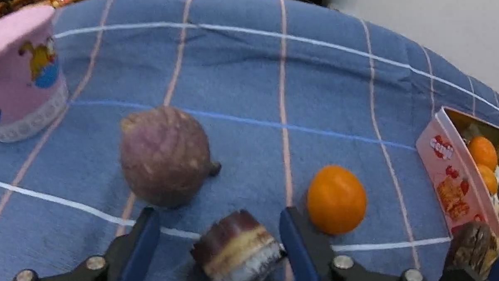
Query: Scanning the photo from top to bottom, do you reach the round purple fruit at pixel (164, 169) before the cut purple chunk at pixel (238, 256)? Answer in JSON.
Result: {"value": "yes"}
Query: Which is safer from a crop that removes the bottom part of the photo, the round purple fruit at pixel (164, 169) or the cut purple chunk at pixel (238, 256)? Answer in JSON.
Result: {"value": "the round purple fruit"}
